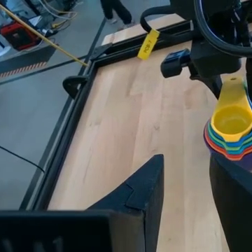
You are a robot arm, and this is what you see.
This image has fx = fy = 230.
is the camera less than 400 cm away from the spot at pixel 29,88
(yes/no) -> yes
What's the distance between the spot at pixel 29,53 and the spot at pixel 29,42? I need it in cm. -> 23.4 cm
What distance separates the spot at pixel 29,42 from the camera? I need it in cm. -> 392.7 cm
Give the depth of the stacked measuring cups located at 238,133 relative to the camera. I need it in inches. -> 10.1 in
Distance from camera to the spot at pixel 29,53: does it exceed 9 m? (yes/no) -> no
